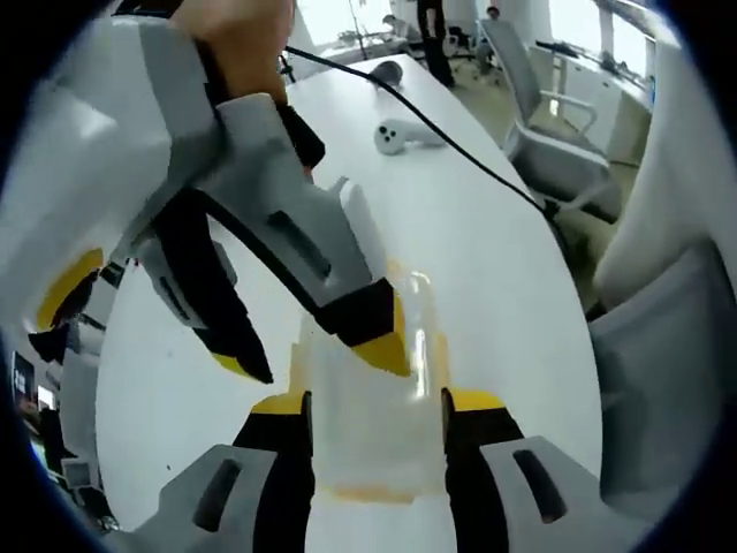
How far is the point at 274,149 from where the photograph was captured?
0.157ft

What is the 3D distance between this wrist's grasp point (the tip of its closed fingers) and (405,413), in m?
0.112

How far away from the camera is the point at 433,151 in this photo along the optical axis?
38.1 cm

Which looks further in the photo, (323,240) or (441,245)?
(441,245)

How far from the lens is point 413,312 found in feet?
0.813

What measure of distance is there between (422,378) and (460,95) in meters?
2.982

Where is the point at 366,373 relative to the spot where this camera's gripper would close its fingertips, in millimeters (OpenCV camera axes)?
(-5, 44, 104)

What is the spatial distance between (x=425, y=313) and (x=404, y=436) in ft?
0.405

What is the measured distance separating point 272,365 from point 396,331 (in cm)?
22.7

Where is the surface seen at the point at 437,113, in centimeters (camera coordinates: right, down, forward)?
(14.6, -38.0, 46.2)

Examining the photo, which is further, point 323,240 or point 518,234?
point 518,234

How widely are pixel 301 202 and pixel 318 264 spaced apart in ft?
0.064

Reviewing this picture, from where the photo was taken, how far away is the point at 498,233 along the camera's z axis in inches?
10.67

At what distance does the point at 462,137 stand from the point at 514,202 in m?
0.192

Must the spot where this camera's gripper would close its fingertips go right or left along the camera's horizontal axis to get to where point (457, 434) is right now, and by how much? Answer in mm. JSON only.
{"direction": "right", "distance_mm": 29}

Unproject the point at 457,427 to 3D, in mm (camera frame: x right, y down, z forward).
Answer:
(28, 50, 66)

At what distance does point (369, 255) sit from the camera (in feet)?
0.224

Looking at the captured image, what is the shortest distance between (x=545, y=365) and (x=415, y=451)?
14.9 cm

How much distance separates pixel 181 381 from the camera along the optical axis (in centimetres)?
26.7

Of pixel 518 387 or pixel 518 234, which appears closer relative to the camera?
pixel 518 387

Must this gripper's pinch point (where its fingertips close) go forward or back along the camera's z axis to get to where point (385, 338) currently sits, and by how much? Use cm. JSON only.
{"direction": "back", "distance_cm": 3.9}

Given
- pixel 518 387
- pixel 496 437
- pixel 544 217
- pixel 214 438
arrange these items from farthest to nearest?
pixel 544 217 > pixel 214 438 > pixel 518 387 > pixel 496 437

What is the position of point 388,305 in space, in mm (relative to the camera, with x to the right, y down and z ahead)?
(5, 9, 79)

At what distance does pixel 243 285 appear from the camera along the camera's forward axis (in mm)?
327

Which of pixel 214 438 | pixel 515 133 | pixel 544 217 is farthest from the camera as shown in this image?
pixel 515 133

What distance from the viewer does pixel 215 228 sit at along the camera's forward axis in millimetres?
430

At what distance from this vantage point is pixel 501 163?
33.3 cm
